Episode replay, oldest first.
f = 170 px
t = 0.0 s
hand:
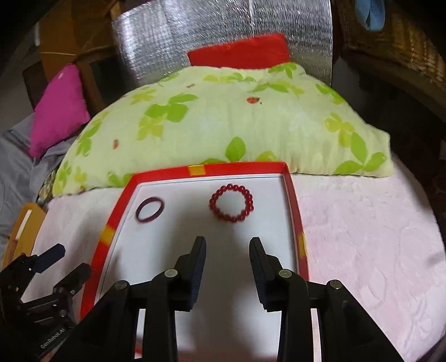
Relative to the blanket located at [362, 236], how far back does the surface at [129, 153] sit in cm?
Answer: 8.2
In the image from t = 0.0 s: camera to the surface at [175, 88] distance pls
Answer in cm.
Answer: 31.8
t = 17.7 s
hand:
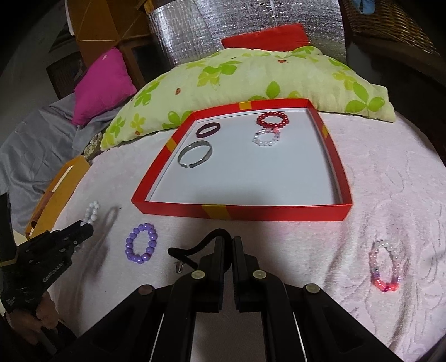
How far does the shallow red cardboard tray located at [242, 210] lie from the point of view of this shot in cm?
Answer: 16.7
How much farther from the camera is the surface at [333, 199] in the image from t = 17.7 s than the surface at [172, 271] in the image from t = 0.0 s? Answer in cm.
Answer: 9.2
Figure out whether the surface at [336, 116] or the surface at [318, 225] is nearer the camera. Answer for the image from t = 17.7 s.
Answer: surface at [318, 225]
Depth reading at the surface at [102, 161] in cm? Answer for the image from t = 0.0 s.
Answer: 27.6
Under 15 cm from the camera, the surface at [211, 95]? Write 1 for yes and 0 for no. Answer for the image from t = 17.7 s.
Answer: 0
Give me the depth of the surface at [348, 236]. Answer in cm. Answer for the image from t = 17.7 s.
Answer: 14.0
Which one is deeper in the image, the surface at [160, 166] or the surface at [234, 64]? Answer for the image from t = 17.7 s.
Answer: surface at [234, 64]
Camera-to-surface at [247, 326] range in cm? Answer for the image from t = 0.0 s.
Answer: 13.6
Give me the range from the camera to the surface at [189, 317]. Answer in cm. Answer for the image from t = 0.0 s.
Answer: 14.9
